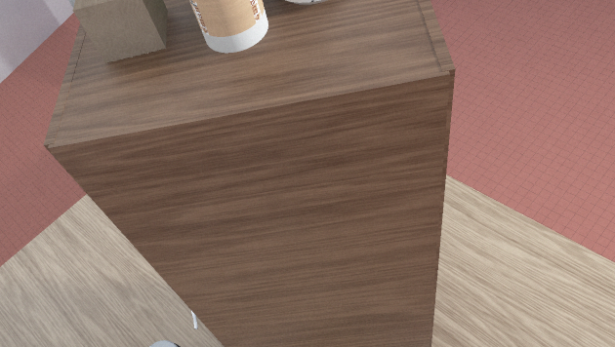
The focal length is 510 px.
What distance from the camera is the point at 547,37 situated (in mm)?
2567

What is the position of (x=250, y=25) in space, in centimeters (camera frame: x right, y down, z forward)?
(-4.2, -10.9, 38.1)

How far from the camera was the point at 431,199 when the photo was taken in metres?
0.451

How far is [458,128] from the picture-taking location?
2320 millimetres

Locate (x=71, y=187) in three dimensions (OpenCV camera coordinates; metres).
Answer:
(-1.177, 0.070, 2.502)

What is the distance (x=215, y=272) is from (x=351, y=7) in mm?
295

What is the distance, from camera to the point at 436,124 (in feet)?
1.233

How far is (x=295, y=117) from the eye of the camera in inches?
14.13

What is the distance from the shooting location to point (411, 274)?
0.564m

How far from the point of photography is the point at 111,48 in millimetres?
402

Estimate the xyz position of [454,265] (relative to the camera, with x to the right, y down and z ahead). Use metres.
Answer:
(0.284, 0.180, 1.002)

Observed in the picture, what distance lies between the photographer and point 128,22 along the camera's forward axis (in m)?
0.387

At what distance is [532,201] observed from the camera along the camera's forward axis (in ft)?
6.686

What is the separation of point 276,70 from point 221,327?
1.304ft
